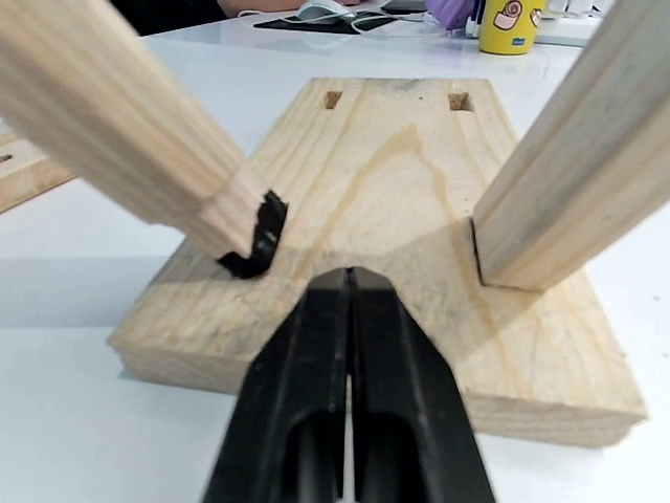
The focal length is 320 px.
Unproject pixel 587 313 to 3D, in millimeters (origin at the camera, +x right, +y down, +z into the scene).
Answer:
(74, 13, 94)

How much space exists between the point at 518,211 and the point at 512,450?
0.207 feet

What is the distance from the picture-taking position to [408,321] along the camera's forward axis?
0.227ft

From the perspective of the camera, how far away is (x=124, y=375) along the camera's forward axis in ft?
0.313

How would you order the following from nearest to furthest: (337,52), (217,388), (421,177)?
(217,388)
(421,177)
(337,52)

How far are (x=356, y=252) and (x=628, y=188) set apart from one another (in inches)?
2.89

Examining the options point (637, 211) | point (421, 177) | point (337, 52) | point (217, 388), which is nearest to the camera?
point (637, 211)

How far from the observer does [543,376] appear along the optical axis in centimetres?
8.3

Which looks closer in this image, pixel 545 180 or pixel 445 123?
pixel 545 180

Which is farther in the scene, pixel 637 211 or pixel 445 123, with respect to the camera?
pixel 445 123

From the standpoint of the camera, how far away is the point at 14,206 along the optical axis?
175 millimetres

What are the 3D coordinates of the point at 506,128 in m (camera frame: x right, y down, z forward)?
(0.094, -0.078, 0.178)

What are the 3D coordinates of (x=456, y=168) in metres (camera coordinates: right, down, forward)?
(0.057, -0.048, 0.152)

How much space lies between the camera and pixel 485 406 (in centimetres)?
8.3

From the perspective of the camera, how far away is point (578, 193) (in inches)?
2.78

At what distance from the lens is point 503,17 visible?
0.392 m

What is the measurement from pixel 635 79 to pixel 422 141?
11.6cm

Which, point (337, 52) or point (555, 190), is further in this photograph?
point (337, 52)

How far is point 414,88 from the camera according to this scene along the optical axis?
226 mm

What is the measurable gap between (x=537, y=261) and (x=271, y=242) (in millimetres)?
82

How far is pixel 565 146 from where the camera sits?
0.245 feet

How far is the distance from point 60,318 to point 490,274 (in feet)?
0.488

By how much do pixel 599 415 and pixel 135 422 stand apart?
4.74 inches
